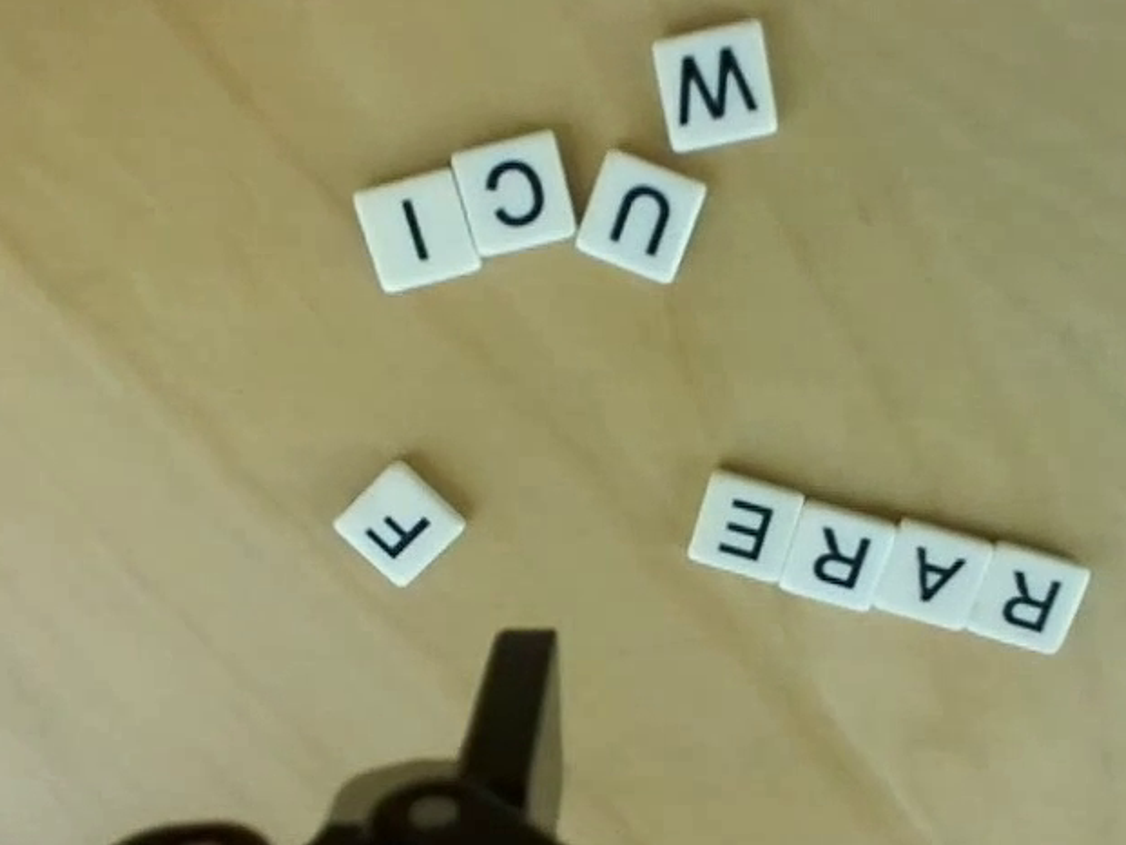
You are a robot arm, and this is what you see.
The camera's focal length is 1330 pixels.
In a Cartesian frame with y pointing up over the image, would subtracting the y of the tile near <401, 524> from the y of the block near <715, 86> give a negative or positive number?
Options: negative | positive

positive

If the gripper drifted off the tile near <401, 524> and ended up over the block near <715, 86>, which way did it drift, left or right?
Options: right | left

right

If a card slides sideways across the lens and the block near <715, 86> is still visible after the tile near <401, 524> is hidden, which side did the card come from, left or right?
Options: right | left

left

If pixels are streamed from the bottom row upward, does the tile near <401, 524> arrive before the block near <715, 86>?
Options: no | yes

yes

